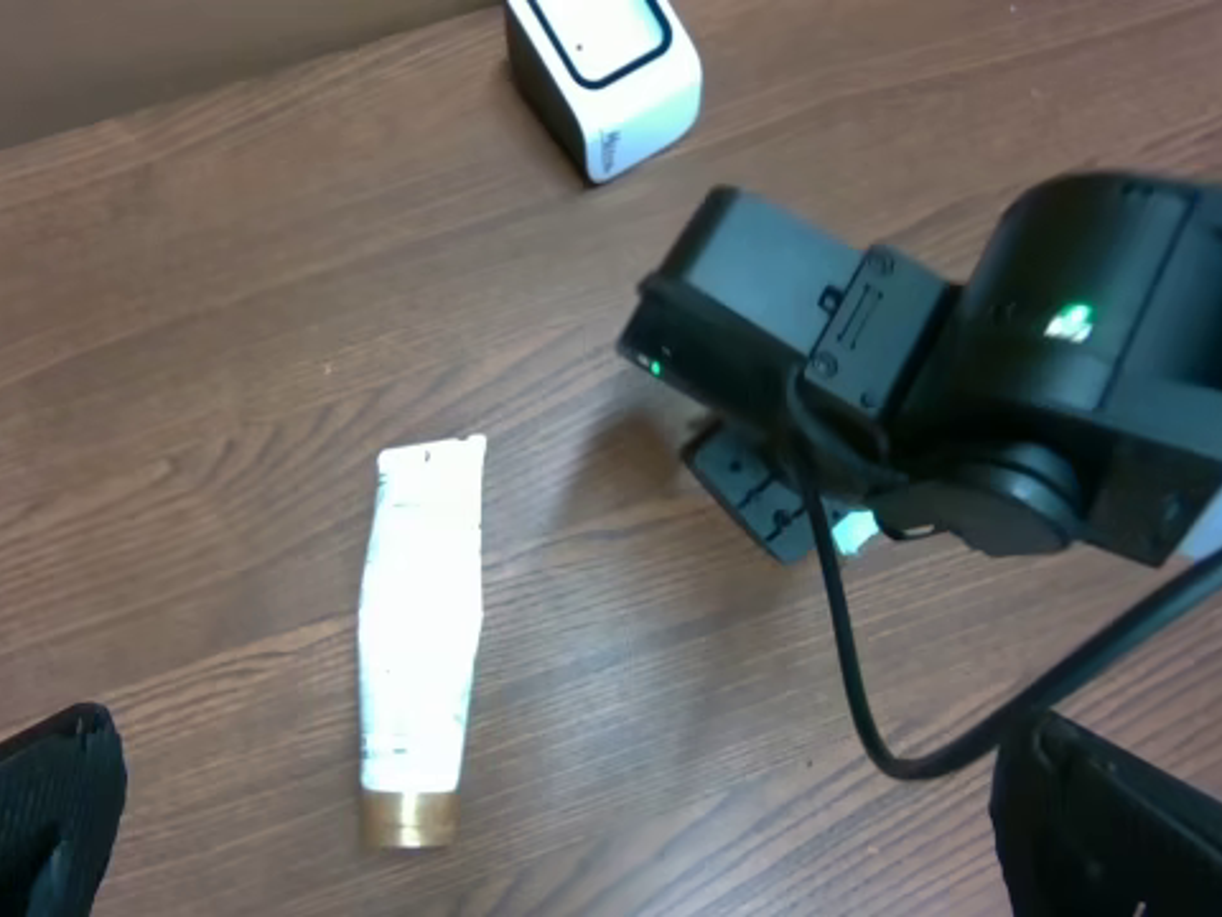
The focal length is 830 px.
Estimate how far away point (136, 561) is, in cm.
48.4
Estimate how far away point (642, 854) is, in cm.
43.8
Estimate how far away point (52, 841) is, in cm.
8.3
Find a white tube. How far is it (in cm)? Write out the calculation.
Pixel: (421, 576)
Opposite edges: (417, 847), (423, 447)
Apparent size = √((423 - 417)² + (847 - 447)²) = 400 px
True size ≈ 21.4 cm
Distance = focal length · true size / apparent size = 830 · 21.4 / 400 = 44.4 cm
